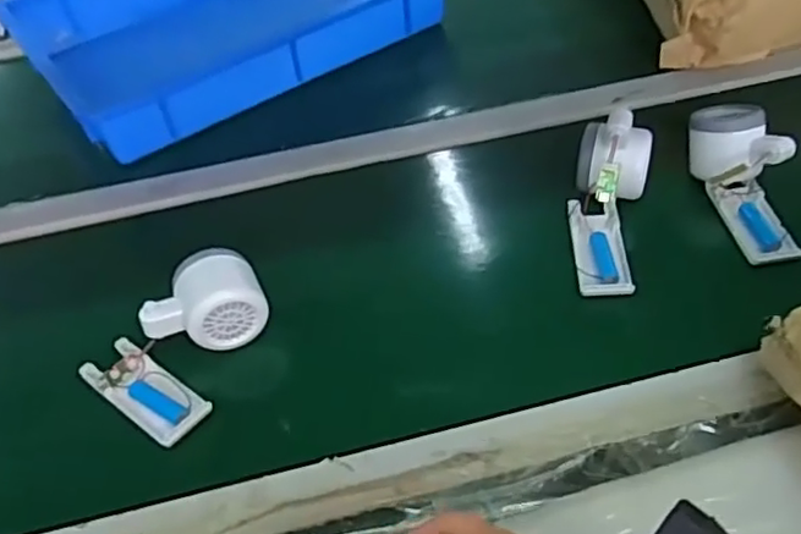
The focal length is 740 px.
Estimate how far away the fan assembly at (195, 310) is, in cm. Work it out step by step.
Endpoints: (252, 268), (116, 409)
Real span ≈ 13.9 cm
Span in pixels = √((252 − 116)² + (409 − 268)²) = 196 px
Depth = focal length × real span ÷ span in pixels = 740 × 13.9 ÷ 196 = 52.5 cm
